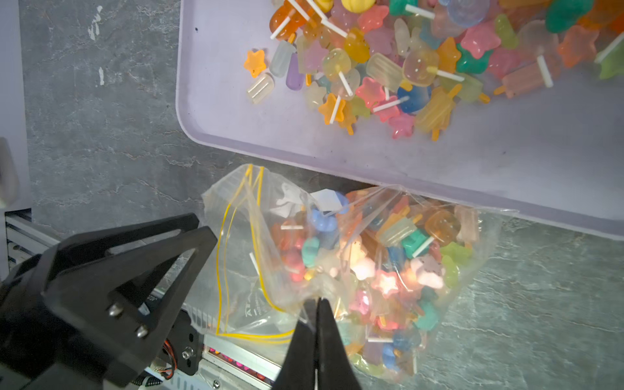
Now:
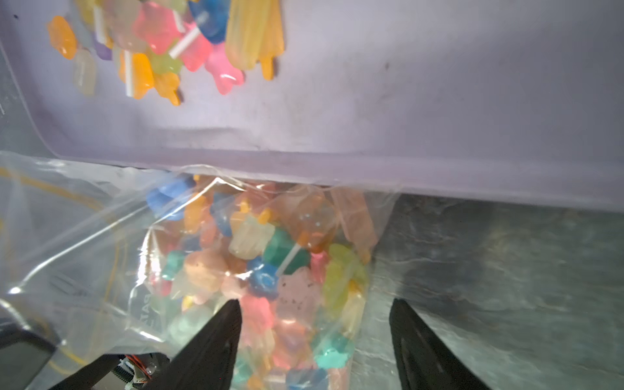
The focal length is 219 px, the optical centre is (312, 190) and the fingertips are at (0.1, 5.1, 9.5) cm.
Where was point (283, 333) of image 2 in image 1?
[401, 298]
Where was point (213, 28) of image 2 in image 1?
[408, 105]
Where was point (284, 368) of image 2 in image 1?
[390, 328]
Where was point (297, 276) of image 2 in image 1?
[429, 257]
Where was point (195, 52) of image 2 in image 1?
[387, 112]
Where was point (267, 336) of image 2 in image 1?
[386, 302]
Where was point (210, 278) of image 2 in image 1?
[359, 254]
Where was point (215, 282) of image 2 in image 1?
[356, 258]
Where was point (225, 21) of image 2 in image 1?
[420, 106]
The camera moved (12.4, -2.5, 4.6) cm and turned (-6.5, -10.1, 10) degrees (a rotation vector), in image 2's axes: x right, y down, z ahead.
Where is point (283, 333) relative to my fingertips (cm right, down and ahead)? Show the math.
Same point in image 1: (401, 298)
Lens distortion: small
Without the rotation = (401, 298) rotated by (6.5, 10.1, -10) degrees = (461, 257)
Disparity in x = 461 - 283 = 178 px
Pixels from centre = 461 - 312 = 149 px
Depth = (focal length * move right - pixels from centre * move ahead) / disparity = (219 * 12.4 - 149 * 4.6) / 178 = (2715.6 - 685.4) / 178 = 2030.2 / 178 = 11.4 cm
Right of the camera ~ -1.5 cm
Down from the camera ~ 6.9 cm
From the fingertips = (right, down, depth) - fingertips = (-1.5, 6.9, 11.4) - (0.1, 5.1, 9.5) = (-1.6, 1.8, 1.9) cm
Would closing now pinch that exact spot? no
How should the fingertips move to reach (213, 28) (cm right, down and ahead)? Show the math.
Same point in image 1: (408, 105)
Lens distortion: small
Without the rotation = (408, 105) rotated by (6.5, 10.1, -10) degrees = (444, 43)
Disparity in x = 444 - 213 = 231 px
Pixels from centre = 444 - 312 = 132 px
Depth = (focal length * move right - pixels from centre * move ahead) / disparity = (219 * 12.4 - 132 * 4.6) / 231 = (2715.6 - 607.2) / 231 = 2108.4 / 231 = 9.1 cm
Right of the camera ~ -4.2 cm
Down from the camera ~ -6.3 cm
From the fingertips = (right, down, depth) - fingertips = (-4.2, -6.3, 9.1) - (0.1, 5.1, 9.5) = (-4.3, -11.4, -0.4) cm
Would closing now pinch that exact spot? no
